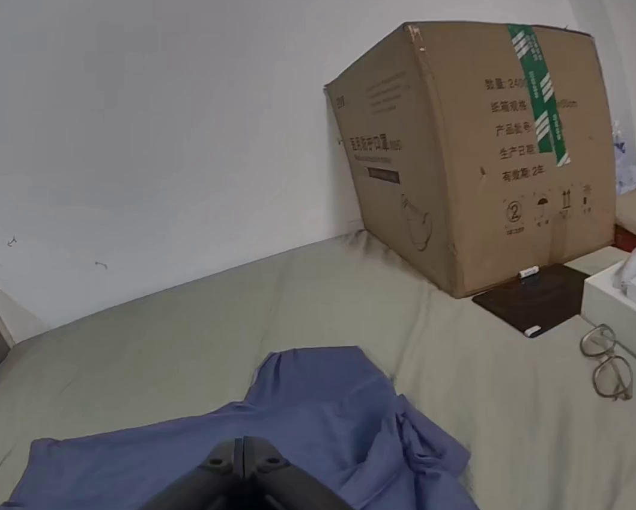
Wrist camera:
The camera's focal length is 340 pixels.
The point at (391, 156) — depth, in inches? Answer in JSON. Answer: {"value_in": 30.0}
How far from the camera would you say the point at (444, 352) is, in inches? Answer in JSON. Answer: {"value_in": 19.3}
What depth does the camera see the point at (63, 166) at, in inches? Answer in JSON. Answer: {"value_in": 36.3}
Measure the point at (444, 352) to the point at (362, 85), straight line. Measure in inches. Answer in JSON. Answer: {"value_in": 24.5}
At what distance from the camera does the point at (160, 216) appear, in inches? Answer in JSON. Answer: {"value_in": 41.4}
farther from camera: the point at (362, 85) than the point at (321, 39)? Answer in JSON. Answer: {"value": false}
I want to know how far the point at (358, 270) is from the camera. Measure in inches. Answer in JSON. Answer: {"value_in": 33.7}
